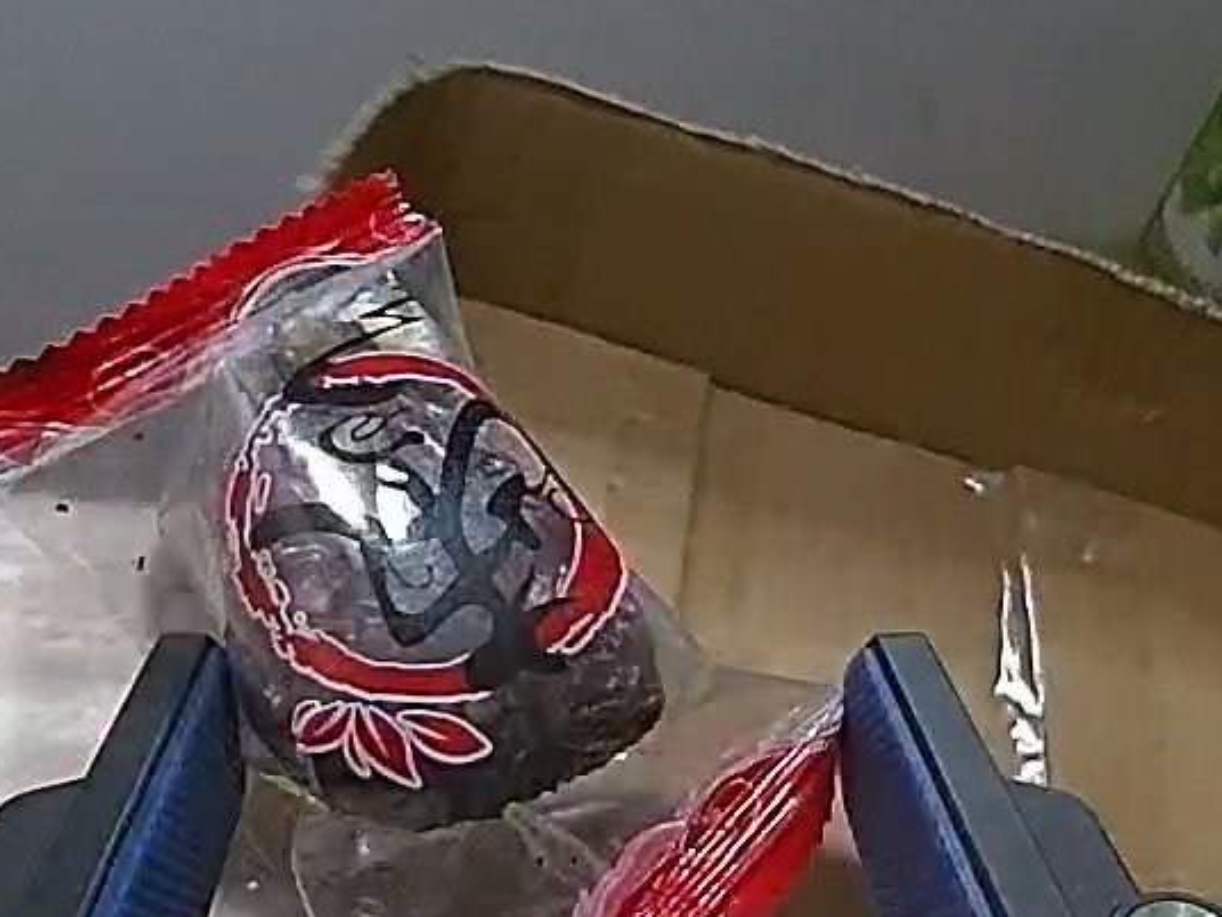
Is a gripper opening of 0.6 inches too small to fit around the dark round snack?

Yes.

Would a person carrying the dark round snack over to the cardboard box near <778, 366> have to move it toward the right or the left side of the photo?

Right.

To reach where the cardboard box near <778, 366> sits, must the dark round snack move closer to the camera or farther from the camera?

Farther.

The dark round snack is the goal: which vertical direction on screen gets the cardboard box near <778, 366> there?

Down.

